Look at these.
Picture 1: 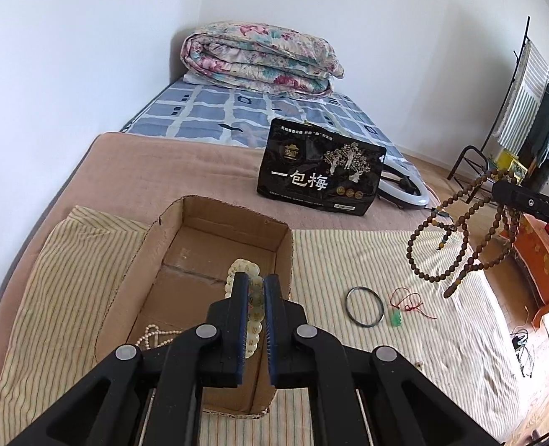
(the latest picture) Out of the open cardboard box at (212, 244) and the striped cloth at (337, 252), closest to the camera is the open cardboard box.
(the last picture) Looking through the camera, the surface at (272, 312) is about 88 mm away.
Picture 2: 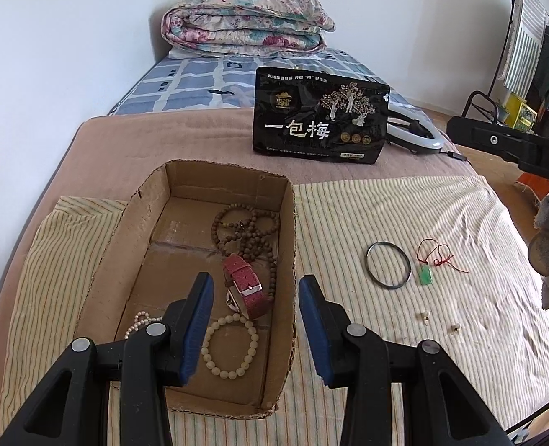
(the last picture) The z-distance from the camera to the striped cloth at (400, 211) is 383 mm.
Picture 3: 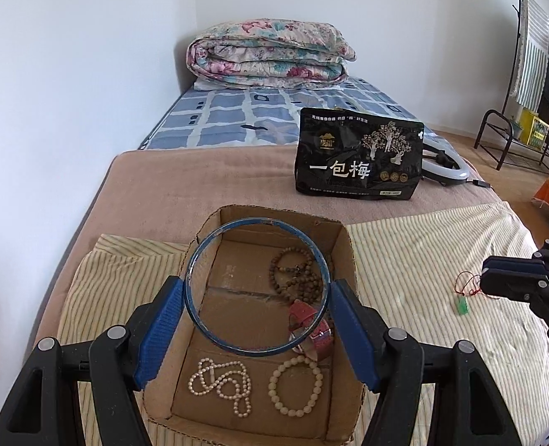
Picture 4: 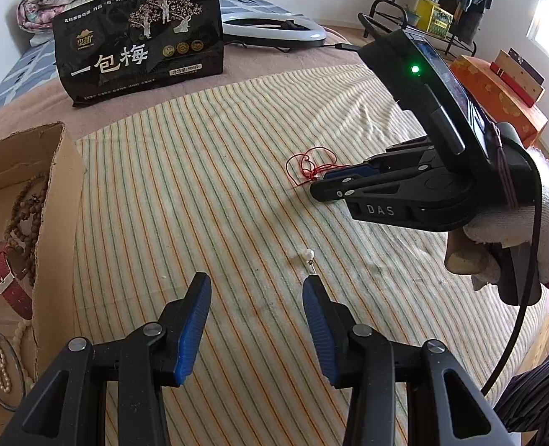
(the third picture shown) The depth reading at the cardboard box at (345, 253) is 298 mm.
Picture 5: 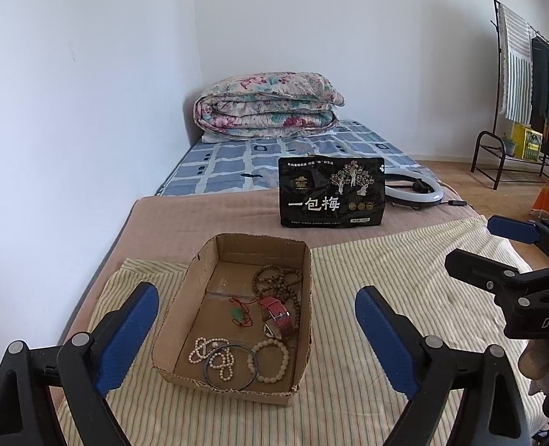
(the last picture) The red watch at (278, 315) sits 311 mm from the camera.
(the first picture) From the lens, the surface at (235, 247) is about 382 mm away.
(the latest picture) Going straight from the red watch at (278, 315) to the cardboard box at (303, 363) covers 73 mm.
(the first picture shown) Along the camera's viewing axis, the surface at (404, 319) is 363 mm out.
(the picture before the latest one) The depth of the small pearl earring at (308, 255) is 194 mm.
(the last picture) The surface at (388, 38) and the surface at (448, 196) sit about 1407 mm from each other.
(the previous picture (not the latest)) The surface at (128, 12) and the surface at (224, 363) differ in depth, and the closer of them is the surface at (224, 363).
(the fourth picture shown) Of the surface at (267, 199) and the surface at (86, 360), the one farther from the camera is the surface at (267, 199).
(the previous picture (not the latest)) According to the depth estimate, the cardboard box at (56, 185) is 140 mm from the camera.
